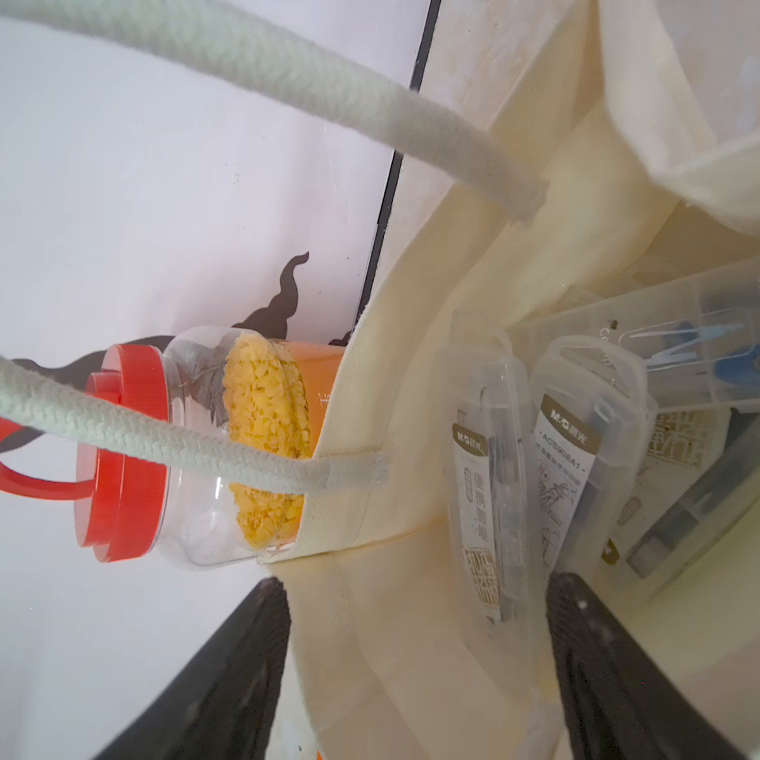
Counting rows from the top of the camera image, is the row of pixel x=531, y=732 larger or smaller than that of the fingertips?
Larger
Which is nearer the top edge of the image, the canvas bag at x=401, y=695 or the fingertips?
The fingertips
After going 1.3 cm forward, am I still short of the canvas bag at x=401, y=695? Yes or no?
Yes
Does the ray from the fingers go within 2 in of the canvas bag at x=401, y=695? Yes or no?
No
